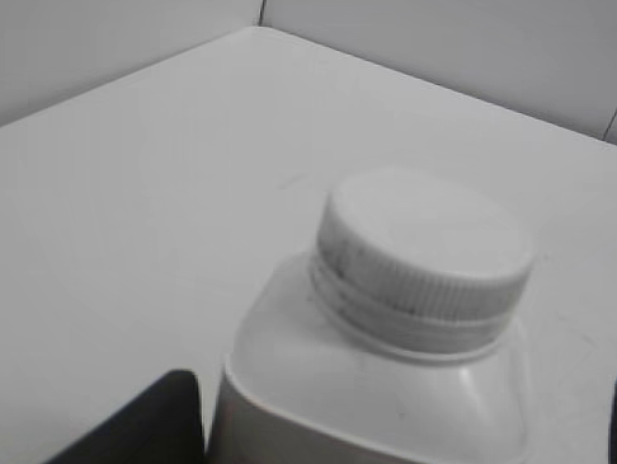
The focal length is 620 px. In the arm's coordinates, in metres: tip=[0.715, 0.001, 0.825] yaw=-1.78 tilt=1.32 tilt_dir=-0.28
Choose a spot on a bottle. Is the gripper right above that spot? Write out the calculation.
Bottle: at (371, 393)
Going straight down, the gripper lands at: (409, 416)
Offset right in the image ≈ -0.012 m
Offset up in the image ≈ -0.012 m (measured in the arm's xy plane; from this camera angle, the point appears above the landing spot)
Image right, in the arm's axes = (cos(yaw), sin(yaw)) = (cos(-1.78), sin(-1.78)) = (-0.208, -0.978)
Image up, in the arm's axes = (-sin(yaw), cos(yaw)) = (0.978, -0.208)
Move = offset right · image right + offset up · image up = -0.012 · (-0.208, -0.978) + (-0.012) · (0.978, -0.208) = (-0.009, 0.014) m
Goal = tip + move = (0.715, 0.001) + (-0.009, 0.014) = (0.706, 0.015) m
Length of the move = √((-0.009)² + 0.014²) = 0.017 m
Lined up (within 0.02 m)? 0.017 < 0.02, so yes
